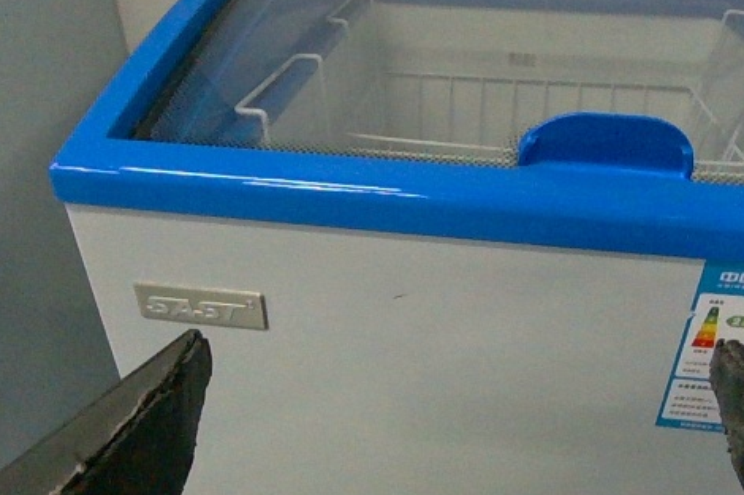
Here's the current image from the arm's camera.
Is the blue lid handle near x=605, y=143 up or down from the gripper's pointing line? Down.
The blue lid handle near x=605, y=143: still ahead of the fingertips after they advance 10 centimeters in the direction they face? Yes.
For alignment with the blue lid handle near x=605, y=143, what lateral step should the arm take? 8.2 centimeters to the right.
